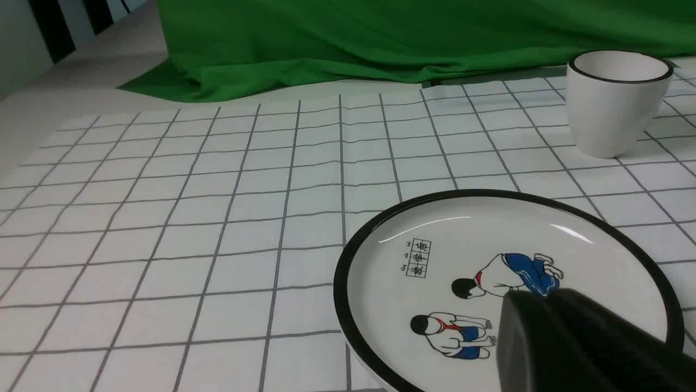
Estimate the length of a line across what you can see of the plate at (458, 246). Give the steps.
Actual span ≈ 18.6 cm
Edge pixels: (338, 319), (644, 252)
Apparent span = sqrt((644 - 338)^2 + (319 - 252)^2) = 313 px
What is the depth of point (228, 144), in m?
0.499
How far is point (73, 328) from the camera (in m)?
0.308
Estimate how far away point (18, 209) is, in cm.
42.6
